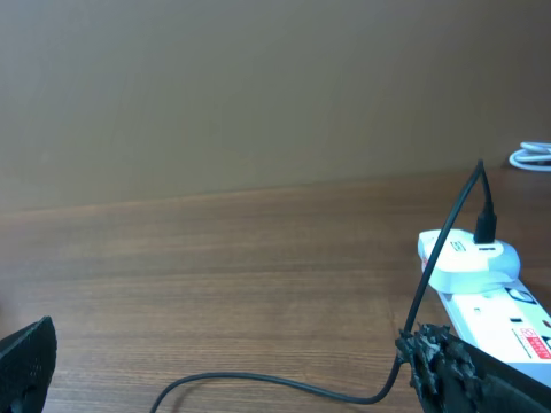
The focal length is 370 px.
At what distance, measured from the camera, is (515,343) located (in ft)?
0.931

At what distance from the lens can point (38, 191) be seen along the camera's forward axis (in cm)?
65.1

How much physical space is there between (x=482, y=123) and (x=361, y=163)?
0.180 m

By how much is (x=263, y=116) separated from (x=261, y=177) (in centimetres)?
10.2

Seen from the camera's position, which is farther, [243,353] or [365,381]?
[243,353]

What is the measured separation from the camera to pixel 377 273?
405 mm

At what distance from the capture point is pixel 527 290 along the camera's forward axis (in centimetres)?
33.2

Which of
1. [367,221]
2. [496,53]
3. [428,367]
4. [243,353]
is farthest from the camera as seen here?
[496,53]

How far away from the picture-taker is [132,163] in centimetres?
62.1

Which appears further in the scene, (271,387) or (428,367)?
(271,387)

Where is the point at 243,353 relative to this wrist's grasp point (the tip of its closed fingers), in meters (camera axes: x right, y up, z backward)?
(-0.018, -0.094, -0.230)

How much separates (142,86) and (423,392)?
22.68 inches

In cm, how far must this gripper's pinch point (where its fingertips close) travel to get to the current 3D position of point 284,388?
22.4

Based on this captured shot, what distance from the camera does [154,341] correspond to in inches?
13.54

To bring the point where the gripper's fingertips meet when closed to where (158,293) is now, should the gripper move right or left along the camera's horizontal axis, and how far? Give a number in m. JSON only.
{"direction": "left", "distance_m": 0.121}

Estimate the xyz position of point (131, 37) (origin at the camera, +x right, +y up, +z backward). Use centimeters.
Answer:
(-21.3, 25.1, -52.8)

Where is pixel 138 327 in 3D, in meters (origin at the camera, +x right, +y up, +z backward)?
(-0.139, -0.123, -0.363)

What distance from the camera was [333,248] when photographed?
0.455 m

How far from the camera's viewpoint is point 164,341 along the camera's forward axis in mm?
343

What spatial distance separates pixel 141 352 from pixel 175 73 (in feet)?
1.325

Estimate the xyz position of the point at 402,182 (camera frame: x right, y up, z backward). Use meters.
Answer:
(0.192, 0.036, -0.592)

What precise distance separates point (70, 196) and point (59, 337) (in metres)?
0.371

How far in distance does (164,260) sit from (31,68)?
0.390m

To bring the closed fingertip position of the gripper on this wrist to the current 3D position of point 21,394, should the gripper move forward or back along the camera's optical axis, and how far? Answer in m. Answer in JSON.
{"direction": "back", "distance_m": 0.019}

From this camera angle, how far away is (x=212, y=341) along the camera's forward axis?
33.9cm

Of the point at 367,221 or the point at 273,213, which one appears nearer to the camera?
the point at 367,221

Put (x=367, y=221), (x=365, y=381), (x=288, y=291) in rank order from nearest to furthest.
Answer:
(x=365, y=381), (x=288, y=291), (x=367, y=221)
